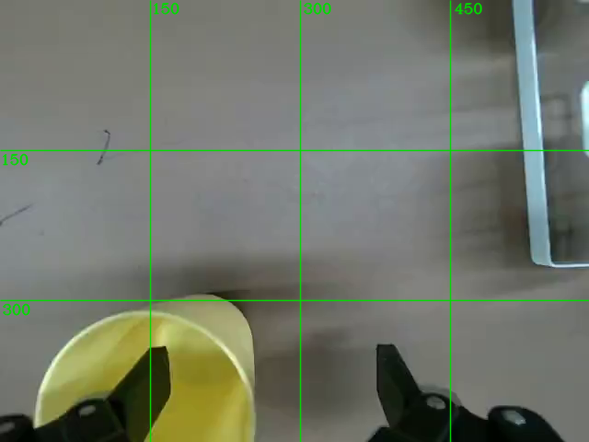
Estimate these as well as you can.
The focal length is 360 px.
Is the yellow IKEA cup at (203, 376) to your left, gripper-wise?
yes
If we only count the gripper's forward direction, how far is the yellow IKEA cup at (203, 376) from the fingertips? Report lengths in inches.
1.5 in
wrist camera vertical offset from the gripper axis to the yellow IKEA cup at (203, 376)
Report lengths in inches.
1.4 in down
